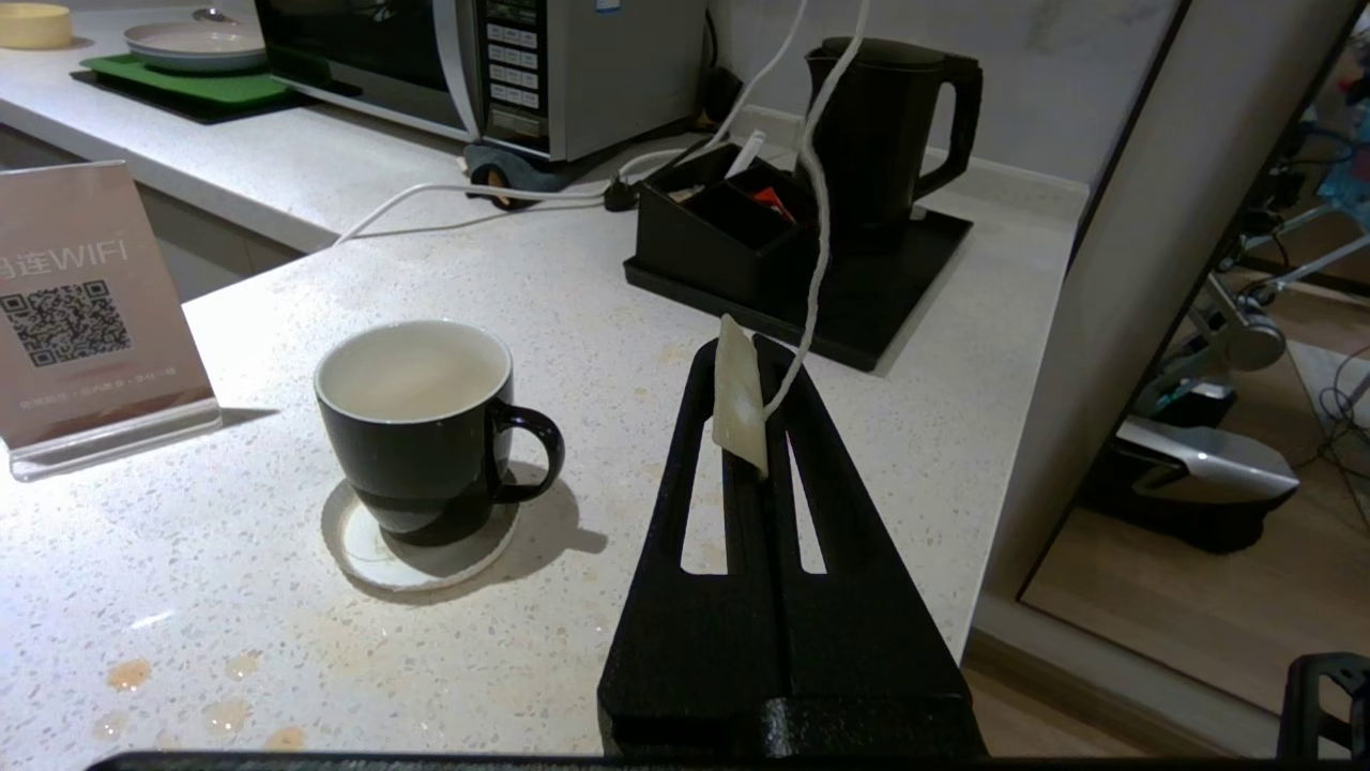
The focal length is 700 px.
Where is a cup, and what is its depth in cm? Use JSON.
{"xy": [416, 428], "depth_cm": 31.4}
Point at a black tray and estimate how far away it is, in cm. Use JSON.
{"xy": [909, 256], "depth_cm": 70.8}
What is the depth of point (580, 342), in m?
0.550
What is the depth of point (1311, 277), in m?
2.754
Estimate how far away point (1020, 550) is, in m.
1.114
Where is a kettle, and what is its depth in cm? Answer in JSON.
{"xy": [883, 139], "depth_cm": 66.6}
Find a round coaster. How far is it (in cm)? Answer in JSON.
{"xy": [368, 546], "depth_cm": 37.4}
